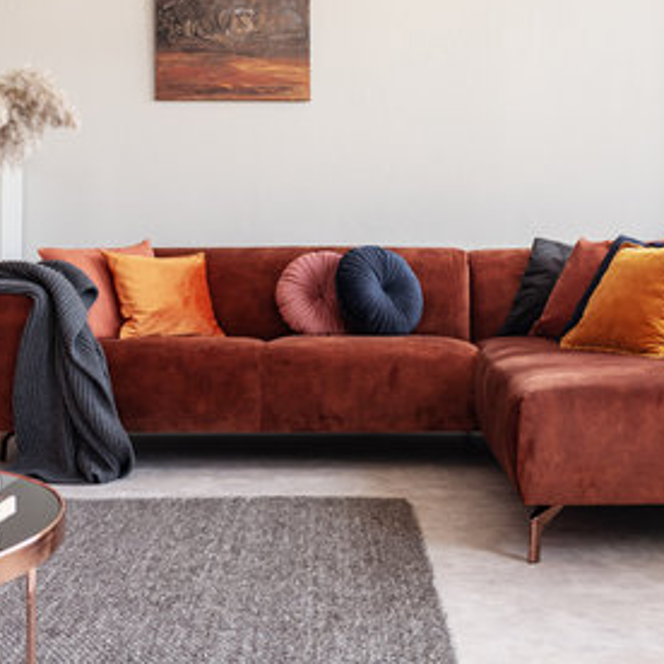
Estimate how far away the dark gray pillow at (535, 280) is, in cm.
405.1
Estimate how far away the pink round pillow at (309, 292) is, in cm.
404.3
